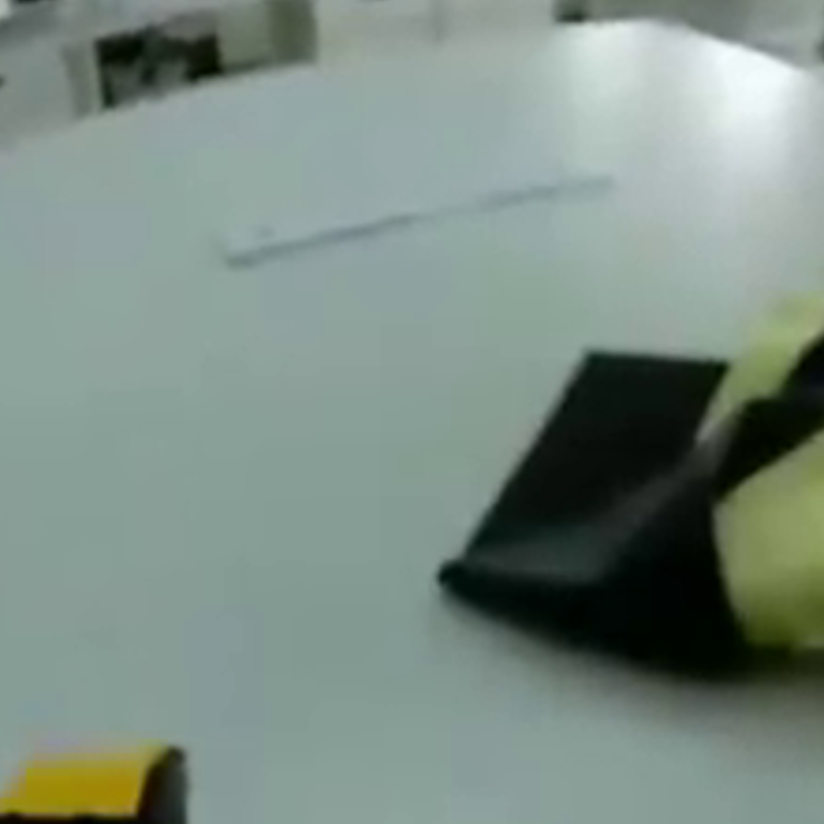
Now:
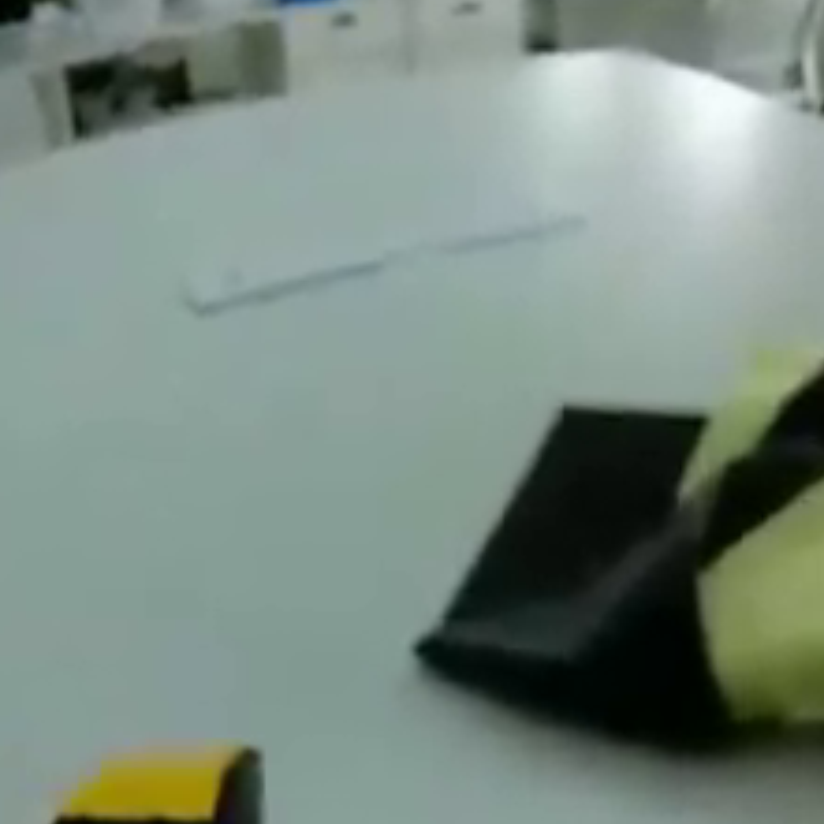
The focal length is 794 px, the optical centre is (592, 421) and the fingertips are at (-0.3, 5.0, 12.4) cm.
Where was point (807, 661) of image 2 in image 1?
[818, 589]
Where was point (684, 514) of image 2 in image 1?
[701, 453]
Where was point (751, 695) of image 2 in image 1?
[763, 621]
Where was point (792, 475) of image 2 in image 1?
[808, 416]
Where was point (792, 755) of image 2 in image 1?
[805, 682]
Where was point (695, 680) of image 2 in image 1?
[711, 605]
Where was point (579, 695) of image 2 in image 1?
[599, 622]
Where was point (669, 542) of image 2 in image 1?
[683, 480]
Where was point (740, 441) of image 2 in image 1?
[760, 385]
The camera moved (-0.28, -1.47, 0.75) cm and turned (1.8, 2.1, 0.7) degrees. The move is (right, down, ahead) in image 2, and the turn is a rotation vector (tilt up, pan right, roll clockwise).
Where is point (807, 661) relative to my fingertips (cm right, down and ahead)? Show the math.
In image 1: (818, 589)
Lens distortion: too large to triangulate
Estimated depth ≈ 21.7 cm
Right of the camera ≈ 6.2 cm
Down from the camera ≈ 7.0 cm
From the fingertips = (right, down, depth) - fingertips = (6.2, 7.0, 21.7) - (-0.3, 5.0, 12.4) = (6.5, 2.0, 9.3) cm
Between the fingers? no
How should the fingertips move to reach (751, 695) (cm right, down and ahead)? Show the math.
In image 1: (763, 621)
Lens distortion: too large to triangulate
Estimated depth ≈ 22.2 cm
Right of the camera ≈ 4.7 cm
Down from the camera ≈ 8.1 cm
From the fingertips = (right, down, depth) - fingertips = (4.7, 8.1, 22.2) - (-0.3, 5.0, 12.4) = (5.0, 3.1, 9.8) cm
Between the fingers? no
